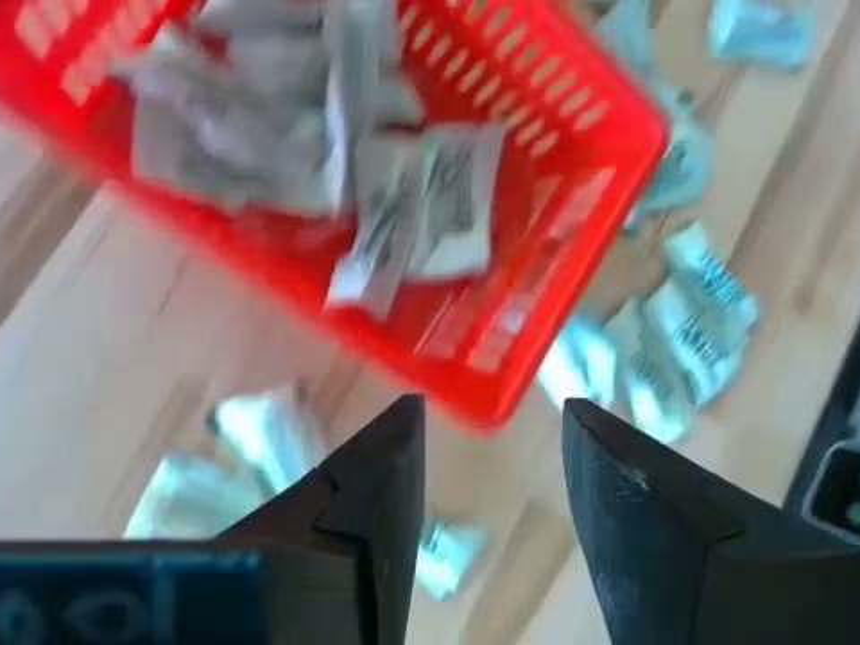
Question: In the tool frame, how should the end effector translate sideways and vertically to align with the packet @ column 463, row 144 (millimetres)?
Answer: left: 5 millimetres and up: 46 millimetres

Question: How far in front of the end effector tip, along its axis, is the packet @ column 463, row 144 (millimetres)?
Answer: 126 millimetres

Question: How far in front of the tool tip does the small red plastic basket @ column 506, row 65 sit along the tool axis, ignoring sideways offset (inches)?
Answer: 4.3 inches

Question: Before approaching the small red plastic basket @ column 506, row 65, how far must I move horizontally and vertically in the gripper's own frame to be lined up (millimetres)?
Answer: right: 8 millimetres and up: 71 millimetres

